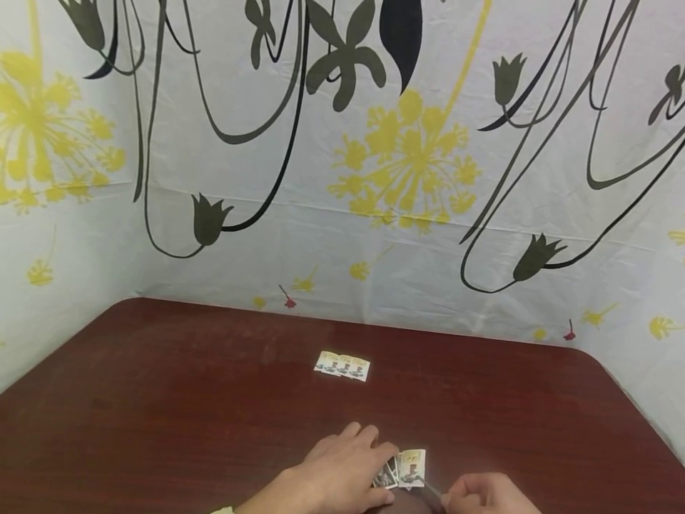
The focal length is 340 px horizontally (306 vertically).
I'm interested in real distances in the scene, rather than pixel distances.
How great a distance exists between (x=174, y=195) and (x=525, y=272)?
65.3 cm

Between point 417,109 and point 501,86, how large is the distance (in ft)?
0.403

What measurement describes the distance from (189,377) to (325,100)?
519 millimetres

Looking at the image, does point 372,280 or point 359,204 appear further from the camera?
point 372,280

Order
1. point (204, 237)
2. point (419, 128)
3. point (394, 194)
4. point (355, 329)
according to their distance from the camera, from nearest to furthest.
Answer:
point (419, 128)
point (394, 194)
point (204, 237)
point (355, 329)

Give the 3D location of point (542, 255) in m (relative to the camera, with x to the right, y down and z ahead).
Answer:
(0.370, -0.004, 0.607)

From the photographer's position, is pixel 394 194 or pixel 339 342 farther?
pixel 339 342

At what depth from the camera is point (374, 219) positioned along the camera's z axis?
1.937ft

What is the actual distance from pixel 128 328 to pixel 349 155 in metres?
0.527

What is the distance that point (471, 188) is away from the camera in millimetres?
557

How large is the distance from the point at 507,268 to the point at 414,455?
38.8 centimetres

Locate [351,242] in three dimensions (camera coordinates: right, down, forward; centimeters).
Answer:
(1.7, -2.9, 61.8)

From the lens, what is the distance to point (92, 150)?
55.2 cm

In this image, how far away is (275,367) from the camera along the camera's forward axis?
58.8cm

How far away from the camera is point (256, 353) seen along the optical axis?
61.7cm

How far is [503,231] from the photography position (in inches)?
23.19

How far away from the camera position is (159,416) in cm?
49.0

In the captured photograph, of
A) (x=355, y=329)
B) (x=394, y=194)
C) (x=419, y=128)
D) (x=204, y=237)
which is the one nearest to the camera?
(x=419, y=128)

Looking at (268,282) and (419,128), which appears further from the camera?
(268,282)

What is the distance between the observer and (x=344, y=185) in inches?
22.16

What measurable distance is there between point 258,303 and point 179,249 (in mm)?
190

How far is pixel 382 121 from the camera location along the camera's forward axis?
0.507 m

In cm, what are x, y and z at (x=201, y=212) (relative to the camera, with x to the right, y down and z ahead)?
(-24.3, -8.6, 60.7)
